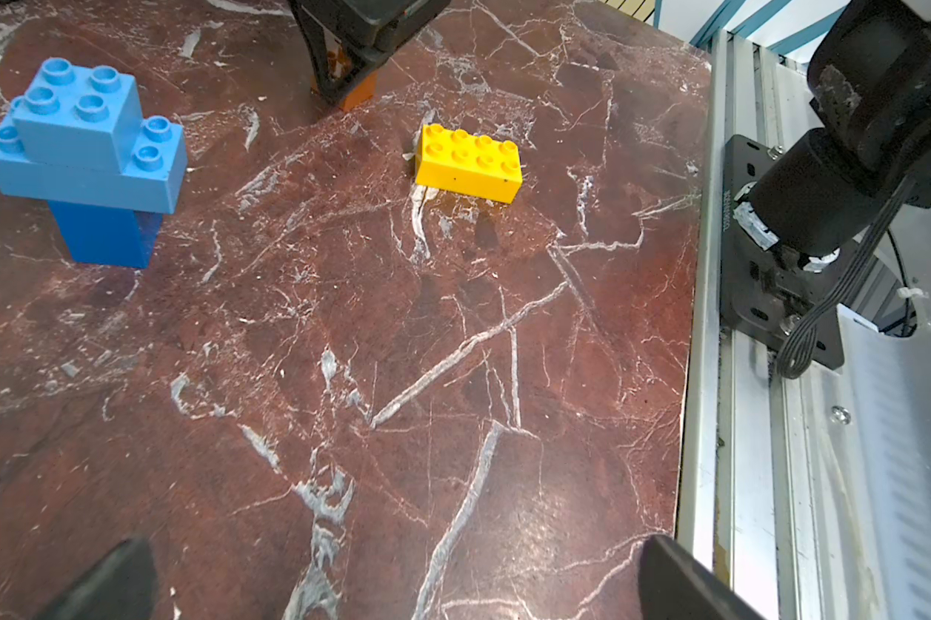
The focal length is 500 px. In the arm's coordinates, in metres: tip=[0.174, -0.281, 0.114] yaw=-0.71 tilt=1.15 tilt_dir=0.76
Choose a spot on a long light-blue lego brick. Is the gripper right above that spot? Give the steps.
Long light-blue lego brick: at (75, 115)
Spot straight below the gripper: (325, 616)
Error right in the picture: about -0.109 m
Error up in the picture: about 0.132 m
Picture right, in the arm's axes = (cos(yaw), sin(yaw)) = (cos(-0.71), sin(-0.71)) = (0.758, -0.652)
Picture up, in the arm's axes = (-sin(yaw), cos(yaw)) = (0.652, 0.758)
Move = error right * picture right + error up * picture up = -0.109 * (0.758, -0.652) + 0.132 * (0.652, 0.758) = (0.003, 0.171) m
Goal = tip + move = (0.174, -0.281) + (0.003, 0.171) = (0.177, -0.110) m
Length of the move = sqrt(0.003^2 + 0.171^2) = 0.171 m
Lined up (within 0.02 m)? 0.171 >= 0.02, so no
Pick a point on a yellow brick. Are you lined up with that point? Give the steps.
Yellow brick: at (464, 163)
Spot straight below the gripper: (325, 616)
Error right in the picture: about 0.065 m
Error up in the picture: about 0.216 m
Picture right, in the arm's axes = (cos(yaw), sin(yaw)) = (cos(-0.71), sin(-0.71)) = (0.758, -0.652)
Picture up, in the arm's axes = (-sin(yaw), cos(yaw)) = (0.652, 0.758)
Move = error right * picture right + error up * picture up = 0.065 * (0.758, -0.652) + 0.216 * (0.652, 0.758) = (0.190, 0.121) m
Goal = tip + move = (0.174, -0.281) + (0.190, 0.121) = (0.364, -0.160) m
Length of the move = sqrt(0.190^2 + 0.121^2) = 0.225 m
Lined up (within 0.02 m)? 0.225 >= 0.02, so no
